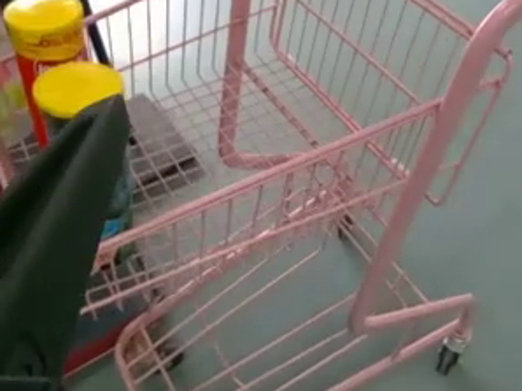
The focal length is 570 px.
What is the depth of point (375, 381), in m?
1.058
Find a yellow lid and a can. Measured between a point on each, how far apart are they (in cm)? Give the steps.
Yellow lid: pixel (76, 85), depth ≈ 43.8 cm
Can: pixel (44, 14), depth ≈ 51.4 cm
Offset in the image plane ≈ 9.2 cm
Depth offset = 51.4 − 43.8 = 7.6 cm
Straight-line distance = √(offset in the image plane² + depth offset²) = √(9.2² + 7.6²) = 11.9 cm
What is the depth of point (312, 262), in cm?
120.2
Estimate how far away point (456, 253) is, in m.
1.248
